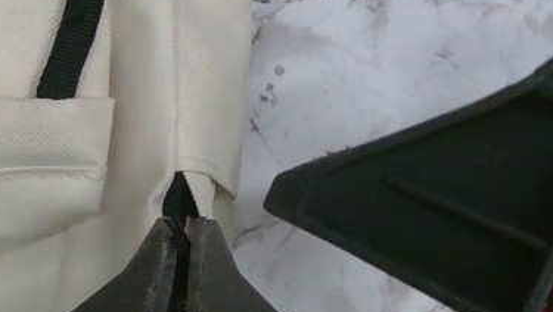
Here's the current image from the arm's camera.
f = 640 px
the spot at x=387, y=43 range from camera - 39cm
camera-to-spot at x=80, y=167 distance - 19cm
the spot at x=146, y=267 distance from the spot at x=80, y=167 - 9cm
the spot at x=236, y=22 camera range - 23cm
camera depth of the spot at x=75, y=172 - 19cm
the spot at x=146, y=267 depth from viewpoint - 11cm
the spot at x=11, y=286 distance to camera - 20cm
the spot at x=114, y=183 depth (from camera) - 20cm
